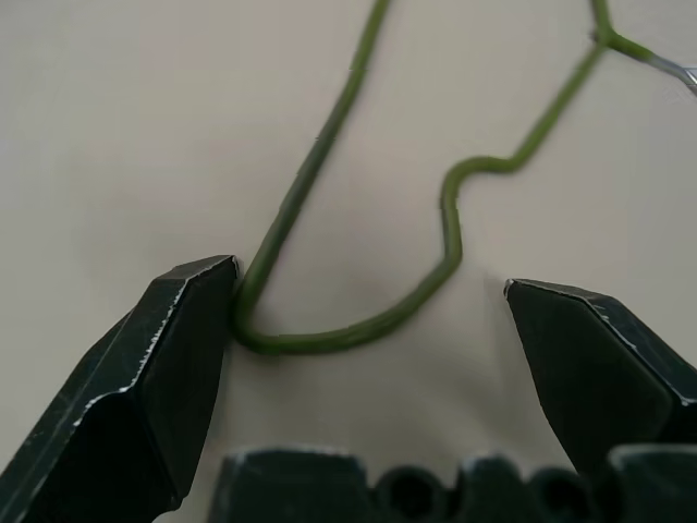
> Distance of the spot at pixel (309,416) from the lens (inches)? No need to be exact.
around 4 in
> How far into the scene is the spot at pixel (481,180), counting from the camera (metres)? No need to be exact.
around 0.12 m
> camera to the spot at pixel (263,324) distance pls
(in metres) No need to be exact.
around 0.10 m
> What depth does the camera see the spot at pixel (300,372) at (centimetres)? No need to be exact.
around 9 cm
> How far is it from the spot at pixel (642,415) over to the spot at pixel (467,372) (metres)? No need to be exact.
around 0.04 m
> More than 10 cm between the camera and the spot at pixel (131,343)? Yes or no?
no
